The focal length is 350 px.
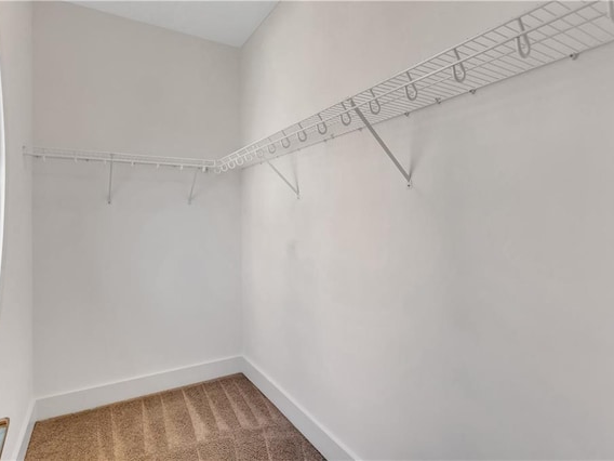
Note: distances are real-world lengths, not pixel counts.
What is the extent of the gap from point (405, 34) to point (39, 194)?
238cm

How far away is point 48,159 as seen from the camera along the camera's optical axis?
2274 millimetres

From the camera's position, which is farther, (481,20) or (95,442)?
(95,442)

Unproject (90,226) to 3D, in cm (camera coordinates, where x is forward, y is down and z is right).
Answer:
(240, -3, -152)

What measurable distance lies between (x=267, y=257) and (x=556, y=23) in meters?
2.02

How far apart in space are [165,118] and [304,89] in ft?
4.01

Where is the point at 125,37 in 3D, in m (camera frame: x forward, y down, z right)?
(2.52, -1.41, -1.33)

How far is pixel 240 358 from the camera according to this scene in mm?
2934

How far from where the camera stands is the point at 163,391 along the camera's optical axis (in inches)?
103

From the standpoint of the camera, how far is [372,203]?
5.18 feet

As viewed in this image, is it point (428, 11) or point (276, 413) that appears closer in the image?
point (428, 11)

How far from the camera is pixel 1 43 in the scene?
1.40 metres

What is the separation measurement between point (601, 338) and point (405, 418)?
83 centimetres

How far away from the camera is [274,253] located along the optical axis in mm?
2461

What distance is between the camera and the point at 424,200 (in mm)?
1337

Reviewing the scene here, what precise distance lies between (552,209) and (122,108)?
267cm

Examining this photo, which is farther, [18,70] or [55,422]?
[55,422]

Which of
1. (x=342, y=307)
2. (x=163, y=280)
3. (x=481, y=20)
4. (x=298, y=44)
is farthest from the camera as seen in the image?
(x=163, y=280)

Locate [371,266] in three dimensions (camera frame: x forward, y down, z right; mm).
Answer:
(1595, 167, 296)

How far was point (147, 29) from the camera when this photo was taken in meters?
2.59

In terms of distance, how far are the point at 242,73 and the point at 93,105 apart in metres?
1.17

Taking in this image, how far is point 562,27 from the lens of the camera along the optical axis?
94 cm

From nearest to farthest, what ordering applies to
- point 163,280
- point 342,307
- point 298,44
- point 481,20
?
1. point 481,20
2. point 342,307
3. point 298,44
4. point 163,280
